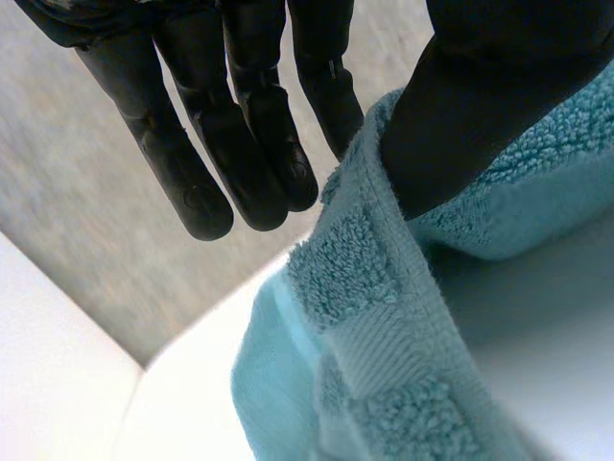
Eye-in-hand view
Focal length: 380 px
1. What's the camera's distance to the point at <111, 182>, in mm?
approx. 592 millimeters
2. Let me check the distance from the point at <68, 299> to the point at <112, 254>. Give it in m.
approx. 0.094 meters
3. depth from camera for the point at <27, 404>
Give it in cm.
approx. 39.3 centimeters
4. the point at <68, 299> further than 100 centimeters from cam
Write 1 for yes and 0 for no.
0
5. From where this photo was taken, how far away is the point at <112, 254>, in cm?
approx. 61.1 centimeters
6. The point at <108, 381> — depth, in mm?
approx. 528 millimeters
